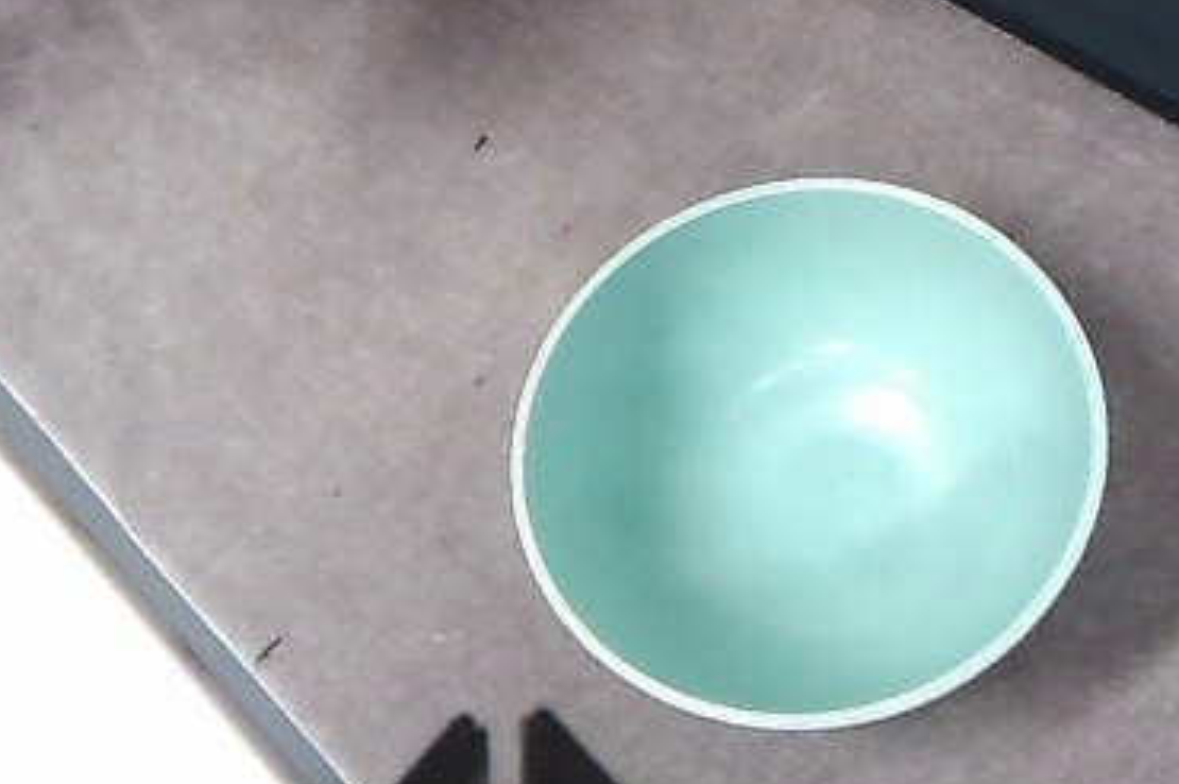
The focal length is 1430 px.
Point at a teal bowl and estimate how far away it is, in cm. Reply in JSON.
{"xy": [814, 419], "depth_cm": 34.9}
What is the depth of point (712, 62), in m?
0.402
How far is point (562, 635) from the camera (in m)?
0.356
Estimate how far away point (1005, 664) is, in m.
0.317
